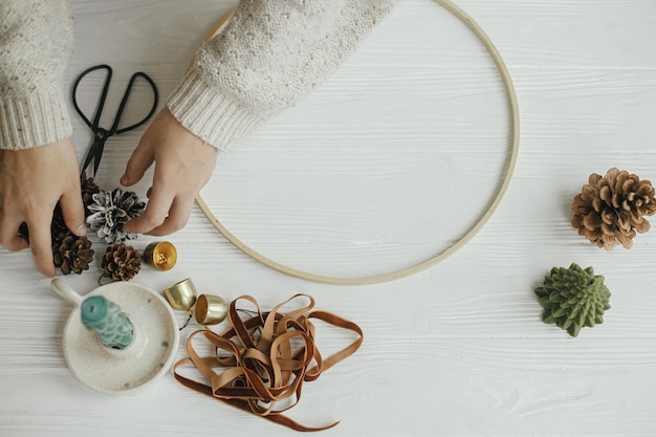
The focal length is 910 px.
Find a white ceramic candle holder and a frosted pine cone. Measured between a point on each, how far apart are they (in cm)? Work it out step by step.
White ceramic candle holder: pixel (129, 358), depth ~ 86.4 cm
Frosted pine cone: pixel (113, 214), depth ~ 87.7 cm
Offset across the image ~ 13.9 cm
Depth offset = 87.7 - 86.4 = 1.3 cm
Total distance = sqrt(offset across the image**2 + depth offset**2) = sqrt(13.9**2 + 1.3**2) = 14.0 cm
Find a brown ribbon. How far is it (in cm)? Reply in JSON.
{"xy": [265, 359], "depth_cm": 87.5}
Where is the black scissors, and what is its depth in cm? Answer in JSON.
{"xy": [99, 112], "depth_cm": 91.7}
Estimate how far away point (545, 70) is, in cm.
97.0
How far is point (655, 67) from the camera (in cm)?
97.7
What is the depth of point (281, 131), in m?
0.94
